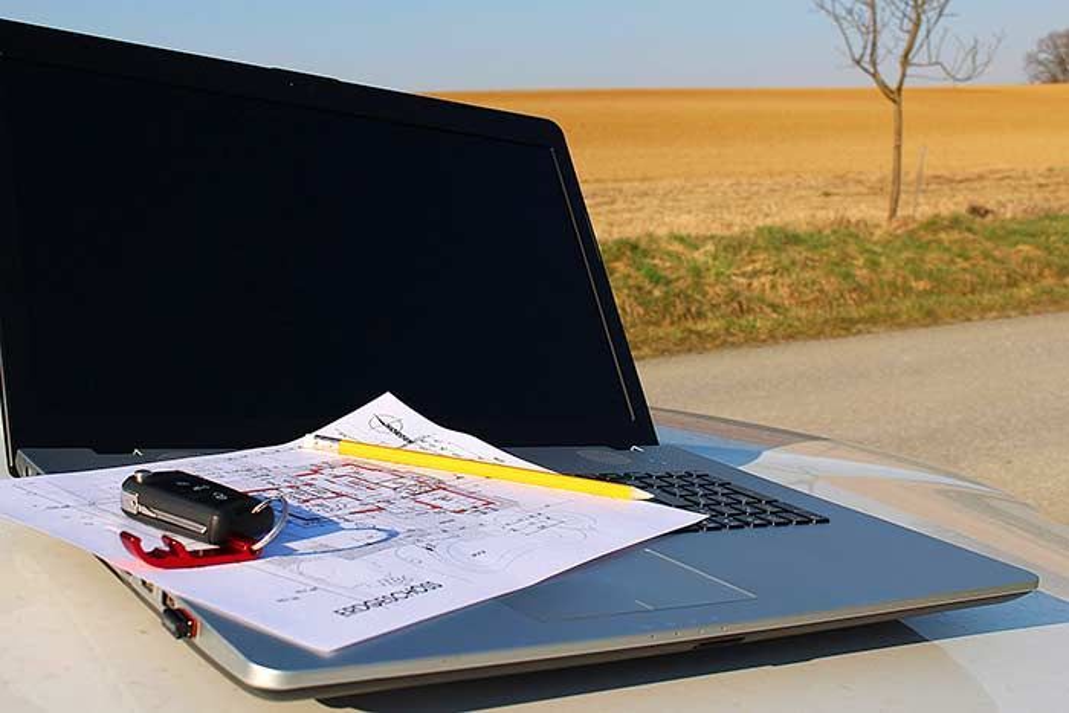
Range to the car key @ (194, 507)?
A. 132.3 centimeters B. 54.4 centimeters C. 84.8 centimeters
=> C
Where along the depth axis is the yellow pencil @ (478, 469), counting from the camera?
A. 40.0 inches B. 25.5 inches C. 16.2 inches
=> A
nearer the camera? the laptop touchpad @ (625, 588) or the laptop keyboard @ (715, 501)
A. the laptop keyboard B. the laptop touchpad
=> B
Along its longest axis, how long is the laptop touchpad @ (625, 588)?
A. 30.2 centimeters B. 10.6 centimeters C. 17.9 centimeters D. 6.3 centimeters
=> B
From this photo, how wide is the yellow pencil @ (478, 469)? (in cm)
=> 0.6 centimeters.
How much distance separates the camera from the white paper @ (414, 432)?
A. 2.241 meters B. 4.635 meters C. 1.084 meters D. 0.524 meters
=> C
